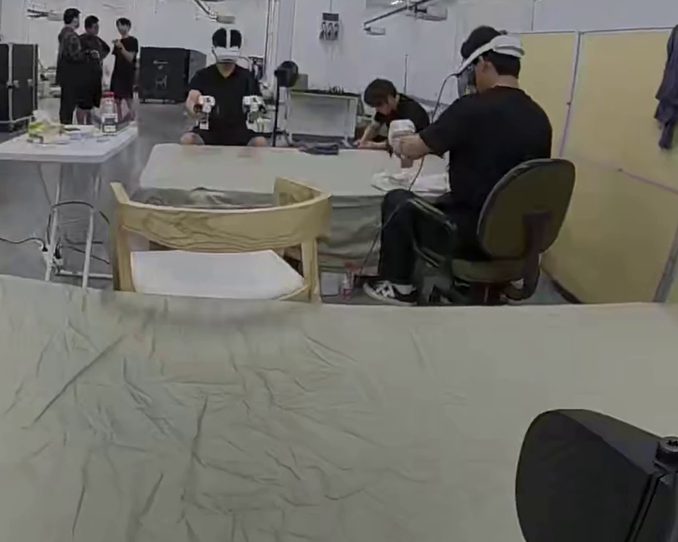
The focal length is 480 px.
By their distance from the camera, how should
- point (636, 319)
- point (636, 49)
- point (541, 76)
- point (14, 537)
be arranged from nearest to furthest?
1. point (14, 537)
2. point (636, 319)
3. point (636, 49)
4. point (541, 76)

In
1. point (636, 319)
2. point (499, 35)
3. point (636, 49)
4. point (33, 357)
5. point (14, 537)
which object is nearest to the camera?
point (14, 537)

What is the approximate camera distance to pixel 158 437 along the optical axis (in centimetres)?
64.7

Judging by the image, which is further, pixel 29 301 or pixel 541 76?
pixel 541 76

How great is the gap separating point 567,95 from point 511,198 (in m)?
1.302

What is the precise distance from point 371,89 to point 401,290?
1926 mm

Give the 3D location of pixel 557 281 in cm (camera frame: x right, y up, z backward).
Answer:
(118.6, -9.5, -246.7)

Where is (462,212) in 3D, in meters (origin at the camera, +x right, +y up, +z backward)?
(0.441, 0.194, -1.663)

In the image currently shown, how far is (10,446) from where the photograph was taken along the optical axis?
54.4 centimetres

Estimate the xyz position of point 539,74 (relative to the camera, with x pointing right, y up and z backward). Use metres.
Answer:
(1.262, 1.120, -2.593)

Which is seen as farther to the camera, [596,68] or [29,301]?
[596,68]

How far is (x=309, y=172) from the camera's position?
2.362 metres

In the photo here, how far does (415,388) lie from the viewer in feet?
2.788

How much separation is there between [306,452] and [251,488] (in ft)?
0.345

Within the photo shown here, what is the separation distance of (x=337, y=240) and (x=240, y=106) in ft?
4.769

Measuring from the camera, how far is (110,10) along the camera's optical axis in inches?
255.13

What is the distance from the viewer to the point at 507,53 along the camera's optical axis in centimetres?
152.1

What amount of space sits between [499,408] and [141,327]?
691 mm

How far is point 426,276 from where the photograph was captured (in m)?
2.214

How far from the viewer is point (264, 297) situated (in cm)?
118.1

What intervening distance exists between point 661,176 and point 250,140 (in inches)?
95.96

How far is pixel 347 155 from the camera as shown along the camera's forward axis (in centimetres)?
297.1

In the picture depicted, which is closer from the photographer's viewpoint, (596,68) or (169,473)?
(169,473)
